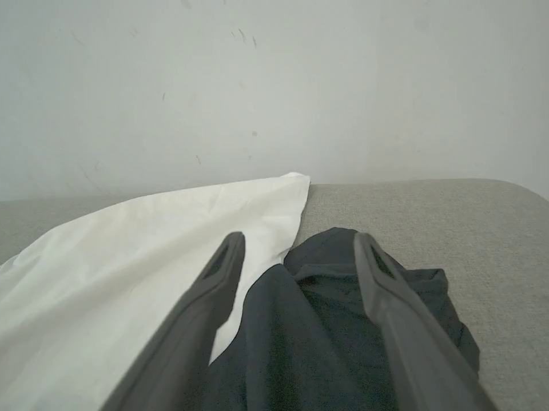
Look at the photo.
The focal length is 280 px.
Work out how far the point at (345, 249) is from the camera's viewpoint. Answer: 26.2 centimeters
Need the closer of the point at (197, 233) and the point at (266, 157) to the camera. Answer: the point at (197, 233)
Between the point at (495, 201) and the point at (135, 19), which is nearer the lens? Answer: the point at (495, 201)
